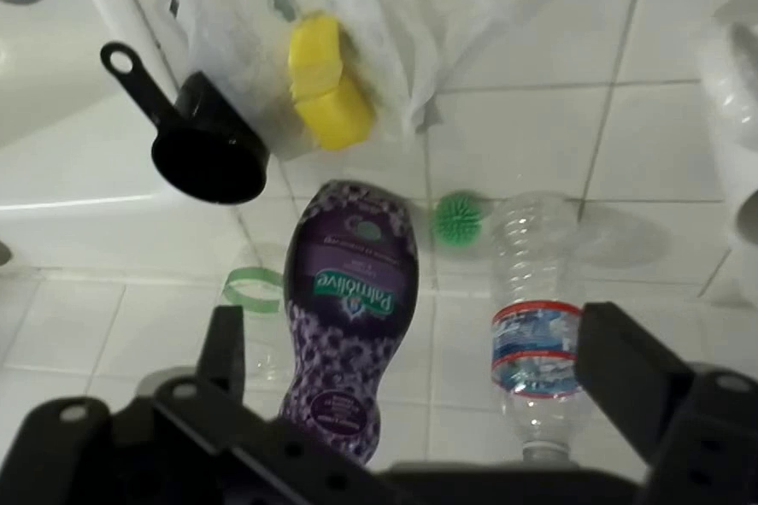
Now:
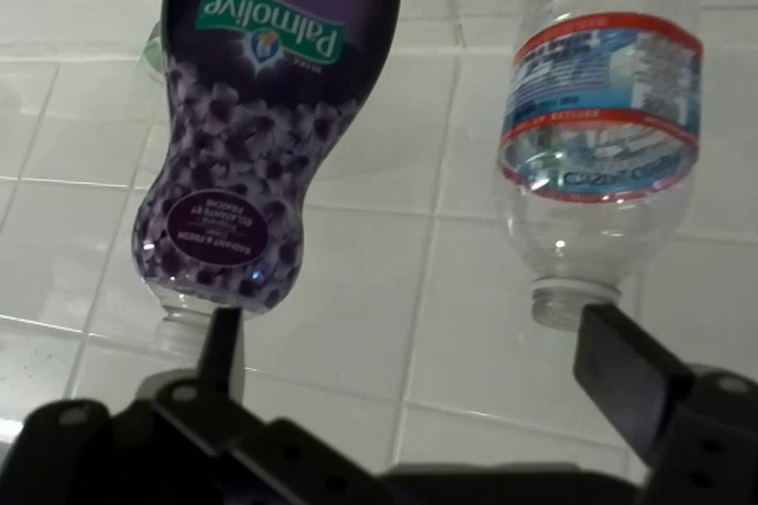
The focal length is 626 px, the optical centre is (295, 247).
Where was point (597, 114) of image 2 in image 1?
[547, 353]
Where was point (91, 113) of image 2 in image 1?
[155, 323]
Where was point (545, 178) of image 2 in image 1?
[523, 385]
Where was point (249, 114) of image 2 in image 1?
[349, 344]
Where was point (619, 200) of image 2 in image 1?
[559, 397]
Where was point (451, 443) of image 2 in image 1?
out of view
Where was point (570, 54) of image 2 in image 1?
[528, 320]
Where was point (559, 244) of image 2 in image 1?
[533, 422]
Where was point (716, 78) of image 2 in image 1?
hidden
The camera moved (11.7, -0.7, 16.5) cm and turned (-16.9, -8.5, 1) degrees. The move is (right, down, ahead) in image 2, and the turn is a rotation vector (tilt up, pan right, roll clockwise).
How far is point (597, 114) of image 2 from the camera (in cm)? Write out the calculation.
Same point in image 1: (547, 353)
Lens distortion: small
Without the rotation = (547, 353) rotated by (16.9, 8.5, -1) degrees = (662, 162)
Parallax in x = 662 - 597 = 65 px
Pixels from centre = 662 - 295 = 367 px
Depth = (focal length * move right - pixels from centre * move ahead) / parallax = (626 * 11.7 - 367 * 16.5) / 65 = (7324.2 - 6055.5) / 65 = 1268.7 / 65 = 19.5 cm
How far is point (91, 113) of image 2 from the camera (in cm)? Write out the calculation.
Same point in image 1: (155, 323)
Lens distortion: small
Without the rotation = (155, 323) rotated by (16.9, 8.5, -1) degrees = (250, 139)
Parallax in x = 250 - 91 = 159 px
Pixels from centre = 250 - 295 = -45 px
Depth = (focal length * move right - pixels from centre * move ahead) / parallax = (626 * 11.7 - (-45) * 16.5) / 159 = (7324.2 - (-742.5)) / 159 = 8066.7 / 159 = 50.7 cm
